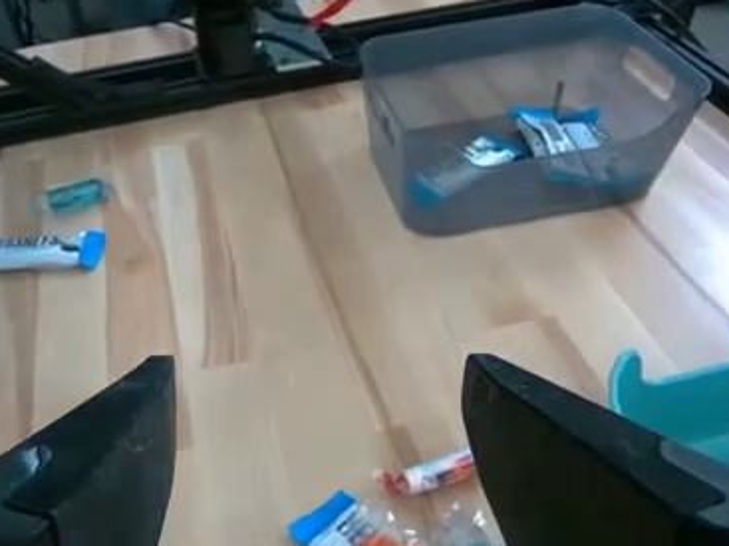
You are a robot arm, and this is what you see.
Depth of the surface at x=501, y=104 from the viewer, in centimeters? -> 54.6 centimeters
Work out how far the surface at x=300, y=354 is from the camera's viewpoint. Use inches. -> 14.7 inches
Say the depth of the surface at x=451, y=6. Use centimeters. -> 65.6 centimeters
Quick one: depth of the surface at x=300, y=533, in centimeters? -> 29.5 centimeters
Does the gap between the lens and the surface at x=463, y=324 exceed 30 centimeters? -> Yes
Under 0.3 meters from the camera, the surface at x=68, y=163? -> No
